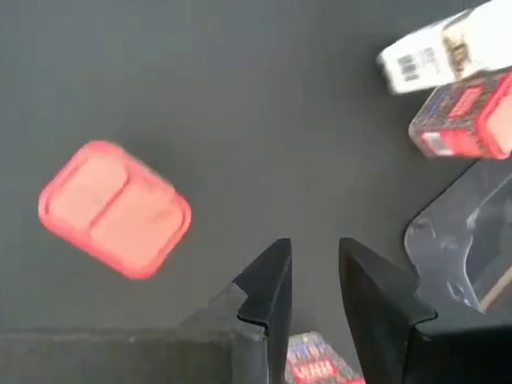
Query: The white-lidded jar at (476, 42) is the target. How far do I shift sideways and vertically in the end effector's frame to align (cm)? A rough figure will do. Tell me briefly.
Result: Move 12 centimetres to the right and 7 centimetres up.
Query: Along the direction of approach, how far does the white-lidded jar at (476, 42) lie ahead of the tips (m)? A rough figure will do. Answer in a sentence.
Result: Along where the gripper points, the separation between its tips and the white-lidded jar at (476, 42) is 0.16 metres.
